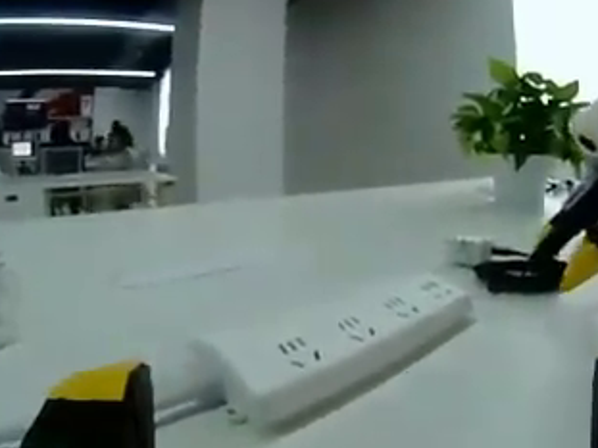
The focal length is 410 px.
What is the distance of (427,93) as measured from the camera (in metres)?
2.72

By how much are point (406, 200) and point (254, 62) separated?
8.118ft

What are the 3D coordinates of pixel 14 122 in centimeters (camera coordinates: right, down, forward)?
(-355.7, -109.0, 401.2)

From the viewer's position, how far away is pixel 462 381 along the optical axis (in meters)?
0.22

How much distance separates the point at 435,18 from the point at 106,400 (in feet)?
10.04

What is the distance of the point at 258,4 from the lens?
296.8 centimetres

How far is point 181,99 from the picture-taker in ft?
10.12

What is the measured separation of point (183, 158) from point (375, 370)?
3112 mm

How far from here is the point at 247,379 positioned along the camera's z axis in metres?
0.20

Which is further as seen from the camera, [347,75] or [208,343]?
[347,75]

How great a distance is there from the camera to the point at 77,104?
4.55 meters

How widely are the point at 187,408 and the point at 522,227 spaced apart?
2.091 ft

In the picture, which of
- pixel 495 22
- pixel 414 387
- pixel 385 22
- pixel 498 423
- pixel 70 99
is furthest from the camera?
pixel 70 99

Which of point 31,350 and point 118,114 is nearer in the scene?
point 31,350

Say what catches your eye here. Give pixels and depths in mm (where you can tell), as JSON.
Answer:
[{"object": "potted plant", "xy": [520, 118], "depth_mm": 819}, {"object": "black cable coil", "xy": [514, 268]}, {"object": "white power strip", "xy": [337, 345], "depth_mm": 235}]

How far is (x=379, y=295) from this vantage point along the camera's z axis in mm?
296

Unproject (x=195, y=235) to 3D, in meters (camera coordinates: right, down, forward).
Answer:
(-0.179, 0.022, 0.687)

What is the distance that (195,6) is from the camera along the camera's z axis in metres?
2.85
